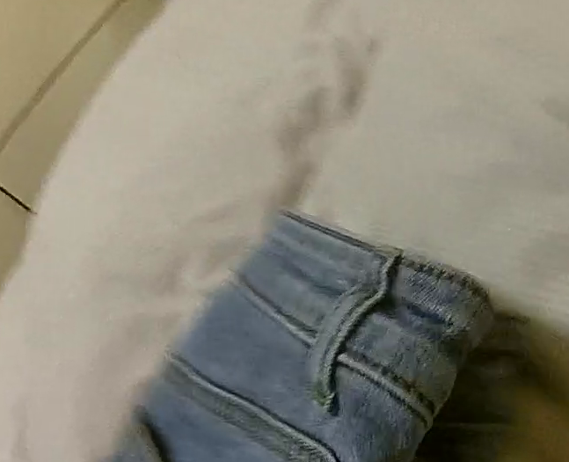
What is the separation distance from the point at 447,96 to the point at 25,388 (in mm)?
545

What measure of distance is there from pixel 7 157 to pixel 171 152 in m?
1.959

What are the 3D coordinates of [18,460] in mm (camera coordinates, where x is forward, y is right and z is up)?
(566, -262, -206)

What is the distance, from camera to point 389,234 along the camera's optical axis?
0.305 meters

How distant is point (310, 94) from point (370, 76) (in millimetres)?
54

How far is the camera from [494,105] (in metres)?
0.264

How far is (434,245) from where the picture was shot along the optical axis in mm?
268

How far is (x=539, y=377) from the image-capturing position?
7.40 inches

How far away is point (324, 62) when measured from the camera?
0.459 metres

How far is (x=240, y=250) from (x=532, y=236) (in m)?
0.222

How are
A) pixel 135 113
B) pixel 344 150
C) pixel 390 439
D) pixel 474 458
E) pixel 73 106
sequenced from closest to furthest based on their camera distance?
1. pixel 390 439
2. pixel 474 458
3. pixel 344 150
4. pixel 135 113
5. pixel 73 106

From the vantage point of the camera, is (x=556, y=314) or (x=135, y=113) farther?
(x=135, y=113)

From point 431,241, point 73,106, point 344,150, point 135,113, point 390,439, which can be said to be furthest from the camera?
point 73,106

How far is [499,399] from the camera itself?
0.192 m

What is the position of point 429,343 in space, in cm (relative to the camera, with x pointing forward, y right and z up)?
(16.0, 3.6, -2.8)

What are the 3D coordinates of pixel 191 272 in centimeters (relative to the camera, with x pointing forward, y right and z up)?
(42.9, -6.1, -2.6)

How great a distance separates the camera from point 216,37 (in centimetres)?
66.6

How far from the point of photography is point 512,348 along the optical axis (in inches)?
7.81

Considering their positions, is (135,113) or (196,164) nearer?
(196,164)

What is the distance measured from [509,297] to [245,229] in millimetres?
227

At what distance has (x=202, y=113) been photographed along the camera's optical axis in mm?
540

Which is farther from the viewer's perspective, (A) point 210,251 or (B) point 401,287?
(A) point 210,251
